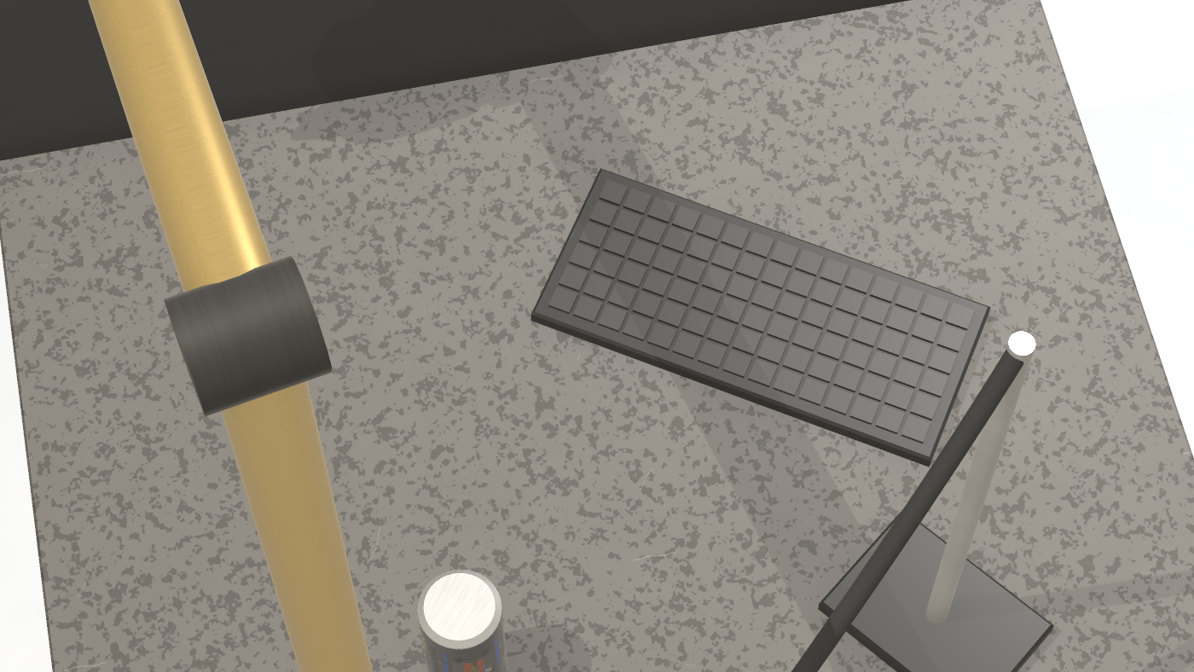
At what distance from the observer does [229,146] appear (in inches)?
47.04

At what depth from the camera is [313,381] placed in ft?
6.20

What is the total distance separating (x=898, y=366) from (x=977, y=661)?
0.733ft

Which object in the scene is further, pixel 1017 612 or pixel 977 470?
pixel 1017 612

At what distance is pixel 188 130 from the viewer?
1.18 metres

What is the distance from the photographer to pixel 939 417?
73.27 inches

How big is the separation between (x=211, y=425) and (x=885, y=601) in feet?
1.59

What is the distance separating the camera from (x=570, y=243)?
75.73 inches

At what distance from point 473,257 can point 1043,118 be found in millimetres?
438

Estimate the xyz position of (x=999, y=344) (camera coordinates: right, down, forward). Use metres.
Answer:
(0.287, 0.006, 1.902)

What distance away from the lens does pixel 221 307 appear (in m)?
1.11

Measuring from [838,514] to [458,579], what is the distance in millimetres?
304

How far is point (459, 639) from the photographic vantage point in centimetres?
166.2

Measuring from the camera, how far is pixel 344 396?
6.184 ft

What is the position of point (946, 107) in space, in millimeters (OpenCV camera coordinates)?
(261, -171, 1990)

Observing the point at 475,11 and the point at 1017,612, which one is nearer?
the point at 1017,612
